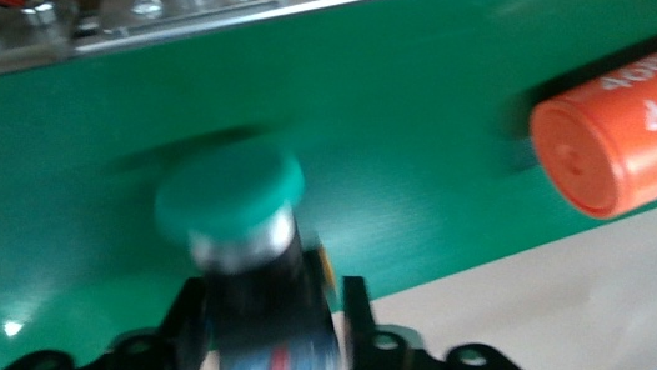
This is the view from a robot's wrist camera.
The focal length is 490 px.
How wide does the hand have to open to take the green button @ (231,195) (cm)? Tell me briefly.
Approximately 4.1 centimetres.

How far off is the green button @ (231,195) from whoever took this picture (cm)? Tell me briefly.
I'd say 12.7 centimetres.

